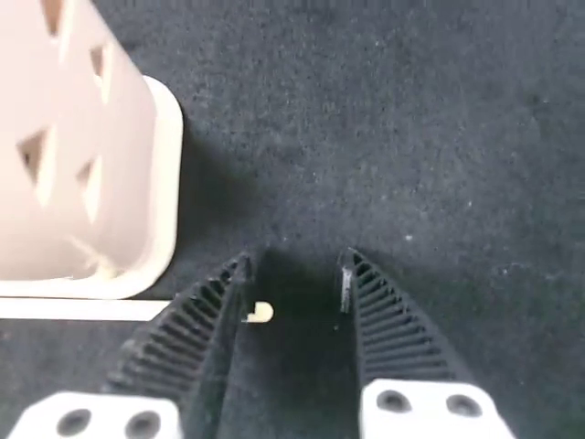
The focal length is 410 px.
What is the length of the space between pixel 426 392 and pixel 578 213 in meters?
0.08

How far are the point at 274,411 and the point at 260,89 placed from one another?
0.321 feet

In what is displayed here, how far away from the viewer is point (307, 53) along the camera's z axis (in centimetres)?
13.5

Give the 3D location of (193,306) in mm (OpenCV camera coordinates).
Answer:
(-23, 23, 101)

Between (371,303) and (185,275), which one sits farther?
(185,275)

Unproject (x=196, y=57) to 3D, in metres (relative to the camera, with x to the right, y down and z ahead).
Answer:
(-0.030, -0.052, 0.139)

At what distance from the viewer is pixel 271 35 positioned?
13.8 centimetres

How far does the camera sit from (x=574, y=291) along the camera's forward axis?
0.12 meters

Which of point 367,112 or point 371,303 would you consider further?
point 367,112

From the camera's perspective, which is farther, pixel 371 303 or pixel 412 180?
pixel 412 180

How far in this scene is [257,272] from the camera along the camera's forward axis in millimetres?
125

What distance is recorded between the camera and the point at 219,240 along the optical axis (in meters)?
0.13

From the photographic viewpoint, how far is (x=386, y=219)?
4.89 inches

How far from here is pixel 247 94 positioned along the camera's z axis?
5.32 inches

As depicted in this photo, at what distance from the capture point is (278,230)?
0.415 feet

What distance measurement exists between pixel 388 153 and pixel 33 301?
118 millimetres

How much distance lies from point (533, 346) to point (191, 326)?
0.304 feet

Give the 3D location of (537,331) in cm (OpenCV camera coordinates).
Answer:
(6.9, 3.3, 11.5)

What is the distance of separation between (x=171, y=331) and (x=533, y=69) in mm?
128

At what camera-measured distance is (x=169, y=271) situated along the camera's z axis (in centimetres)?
12.7
